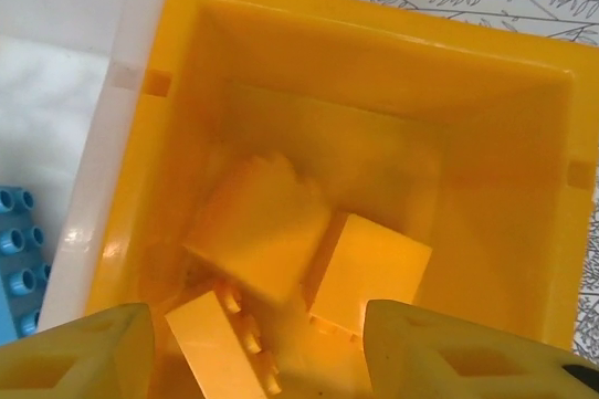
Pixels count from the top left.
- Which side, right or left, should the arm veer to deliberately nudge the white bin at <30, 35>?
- left
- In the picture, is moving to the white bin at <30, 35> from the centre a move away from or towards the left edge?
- towards
